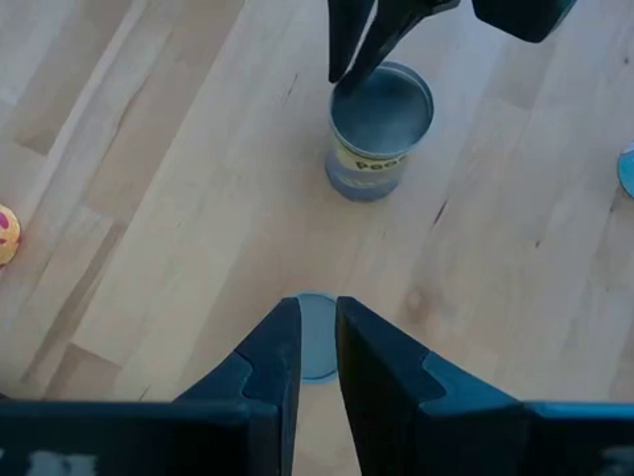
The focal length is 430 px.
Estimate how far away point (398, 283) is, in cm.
36.3
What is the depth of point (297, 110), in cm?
38.2
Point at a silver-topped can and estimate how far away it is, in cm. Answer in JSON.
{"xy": [381, 114], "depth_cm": 28.0}
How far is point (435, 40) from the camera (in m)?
0.39
